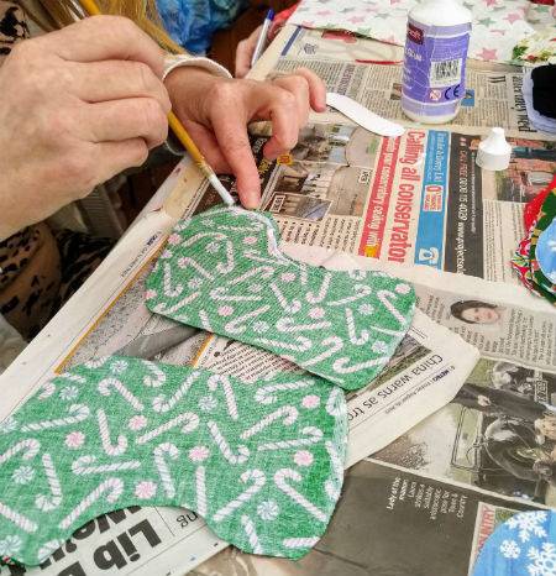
camera range to the bottle label at pixel (435, 68):
28 in
